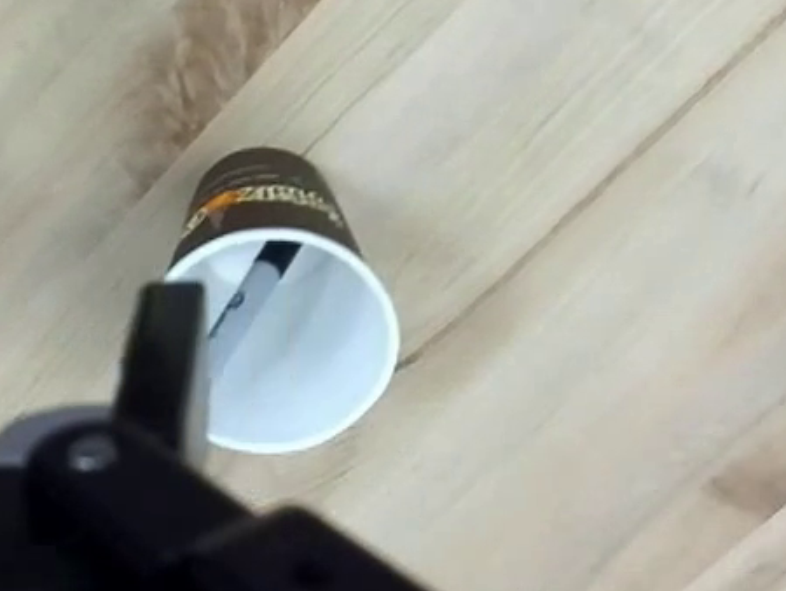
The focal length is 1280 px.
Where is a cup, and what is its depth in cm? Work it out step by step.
Position in the image: (303, 324)
Endpoints: (243, 151), (319, 442)
Size in the image = sqrt((319 - 243)**2 + (442 - 151)**2) = 301 px
Physical size ~ 11.9 cm
Depth = focal length * physical size / size in the image = 1280 * 11.9 / 301 = 50.6 cm
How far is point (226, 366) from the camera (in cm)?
46.5
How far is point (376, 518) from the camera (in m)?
0.61
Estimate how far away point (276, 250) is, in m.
0.49
